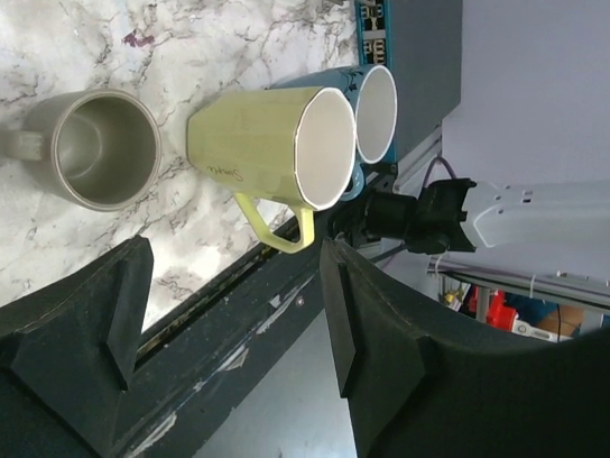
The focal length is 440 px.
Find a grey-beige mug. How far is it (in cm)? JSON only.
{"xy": [90, 144], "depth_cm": 27.5}
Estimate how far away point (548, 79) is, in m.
0.689
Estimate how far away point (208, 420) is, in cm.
41.4
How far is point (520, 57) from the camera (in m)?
0.700
